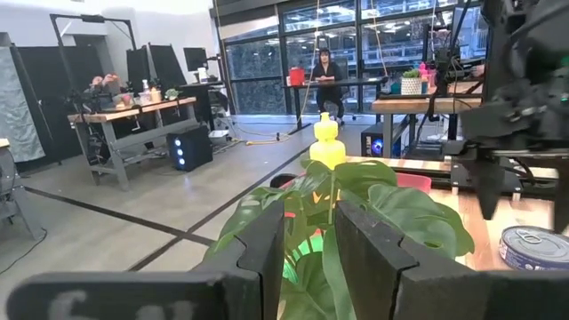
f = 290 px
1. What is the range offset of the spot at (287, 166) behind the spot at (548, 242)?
Approx. 9.9 ft.
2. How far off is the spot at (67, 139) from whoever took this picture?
Approx. 13.2 ft.
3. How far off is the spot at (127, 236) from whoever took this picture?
Approx. 7.5 ft.
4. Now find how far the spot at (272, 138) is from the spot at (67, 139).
Approx. 9.6 ft.
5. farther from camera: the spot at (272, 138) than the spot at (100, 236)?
Yep.
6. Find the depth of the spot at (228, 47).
Approx. 17.8 ft.
